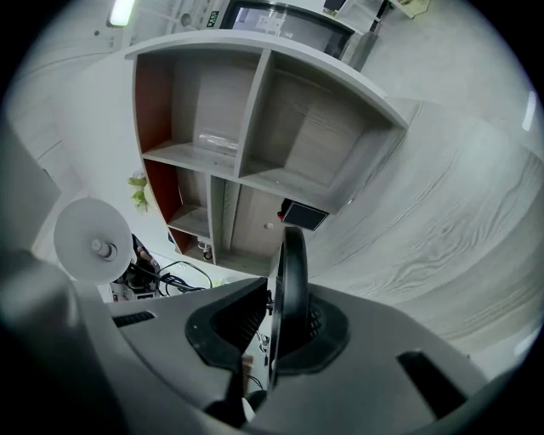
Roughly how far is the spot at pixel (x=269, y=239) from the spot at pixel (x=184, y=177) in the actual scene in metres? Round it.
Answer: 0.50m.
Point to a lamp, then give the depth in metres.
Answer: (x=289, y=297), 0.07m
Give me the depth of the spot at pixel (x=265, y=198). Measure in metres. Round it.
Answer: 0.49m.
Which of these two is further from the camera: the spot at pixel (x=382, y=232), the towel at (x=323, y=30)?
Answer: I can't tell, because I don't see any towel.
